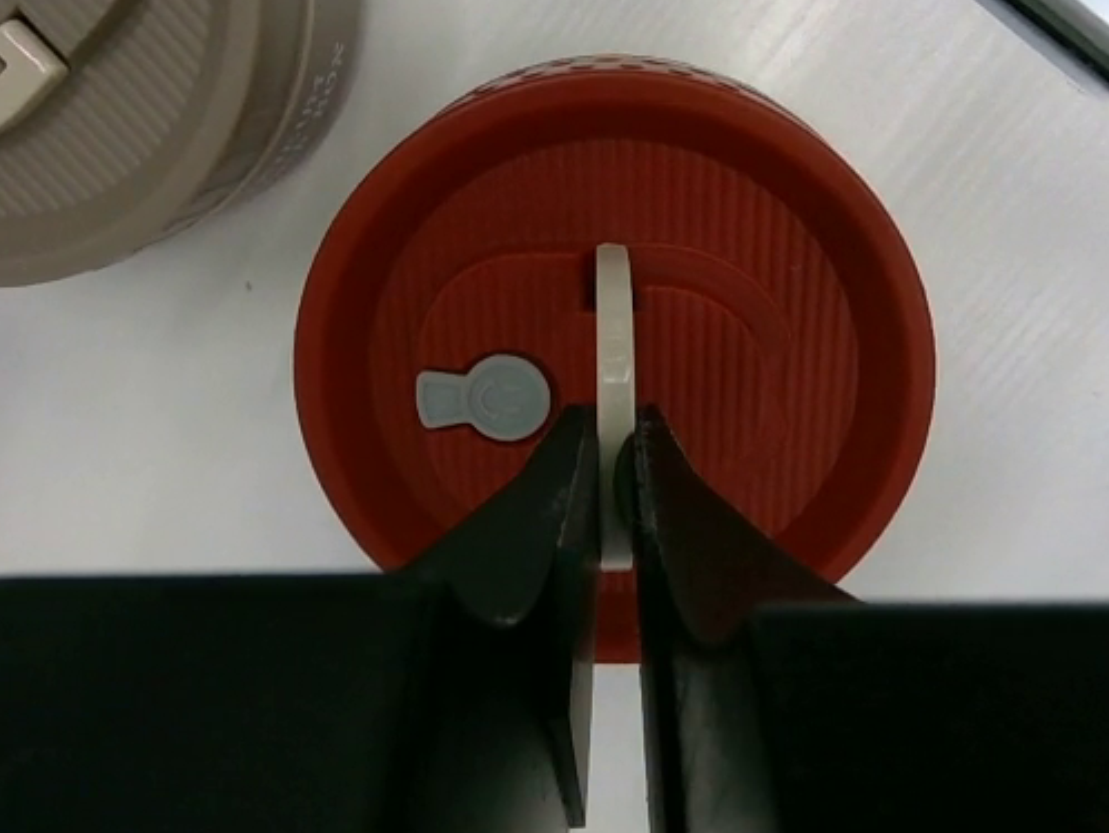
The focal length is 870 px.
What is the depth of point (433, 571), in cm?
8.0
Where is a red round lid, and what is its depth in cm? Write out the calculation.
Location: (782, 310)
Edge pixels: (302, 307), (930, 323)
Apparent size = sqrt((930 - 302)^2 + (323 - 307)^2) = 628 px
Physical size: about 10.7 cm
Depth = focal length * physical size / apparent size = 870 * 10.7 / 628 = 14.8 cm
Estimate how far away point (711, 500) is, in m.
0.101
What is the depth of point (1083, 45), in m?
0.194
